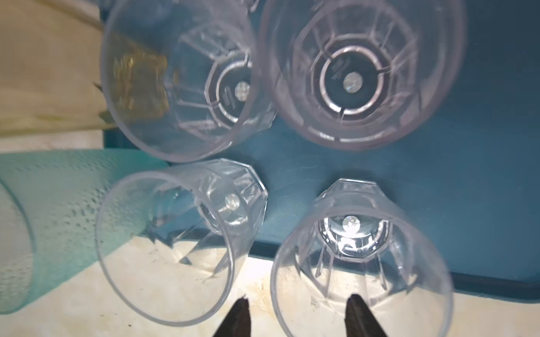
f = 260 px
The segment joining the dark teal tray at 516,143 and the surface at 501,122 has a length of 1.7 centimetres.
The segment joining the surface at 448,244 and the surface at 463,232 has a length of 1.4 centimetres.
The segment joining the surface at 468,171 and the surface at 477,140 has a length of 2.2 centimetres.
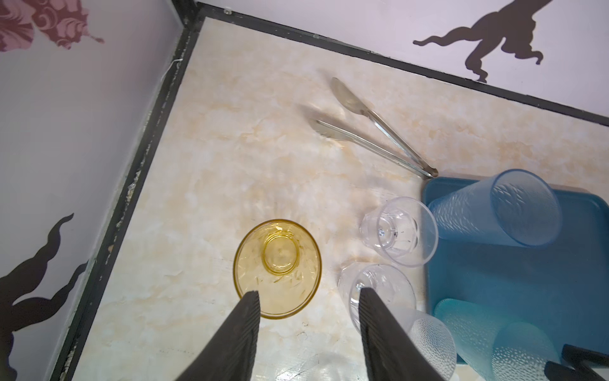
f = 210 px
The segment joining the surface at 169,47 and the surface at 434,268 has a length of 60.5 centimetres.
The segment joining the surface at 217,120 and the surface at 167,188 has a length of 13.0 centimetres.
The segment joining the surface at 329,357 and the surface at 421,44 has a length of 54.1 centimetres.
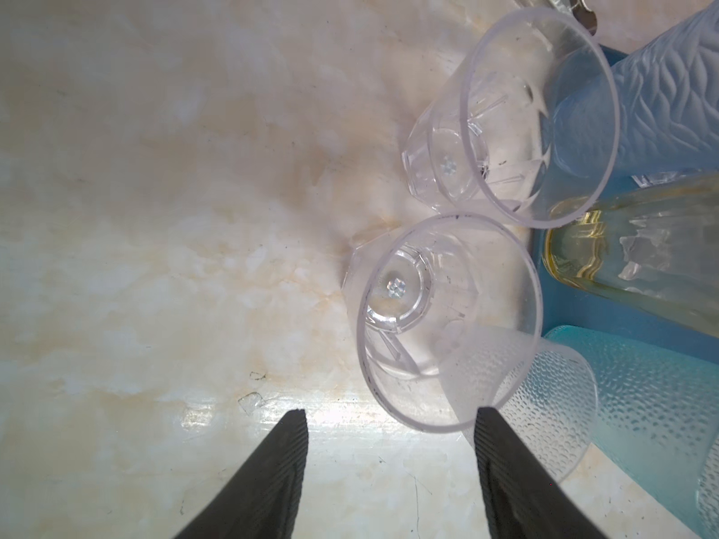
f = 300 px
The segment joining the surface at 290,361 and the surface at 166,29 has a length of 17.8 centimetres.
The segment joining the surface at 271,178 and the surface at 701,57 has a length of 21.5 centimetres.
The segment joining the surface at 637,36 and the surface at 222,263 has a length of 36.2 centimetres.
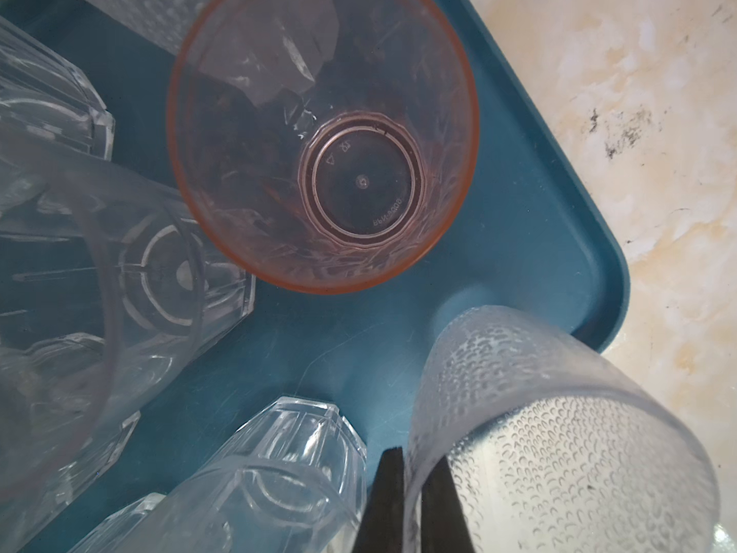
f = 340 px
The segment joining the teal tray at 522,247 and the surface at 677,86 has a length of 10.0 centimetres.
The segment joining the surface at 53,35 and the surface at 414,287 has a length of 19.1 centimetres.
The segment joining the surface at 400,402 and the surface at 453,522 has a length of 10.4 centimetres.
